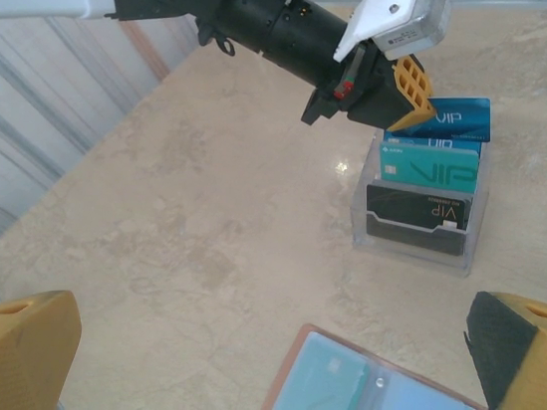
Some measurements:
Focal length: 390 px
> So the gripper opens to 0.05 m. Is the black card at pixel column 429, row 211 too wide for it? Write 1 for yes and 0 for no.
0
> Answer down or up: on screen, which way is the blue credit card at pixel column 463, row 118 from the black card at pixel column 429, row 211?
Up
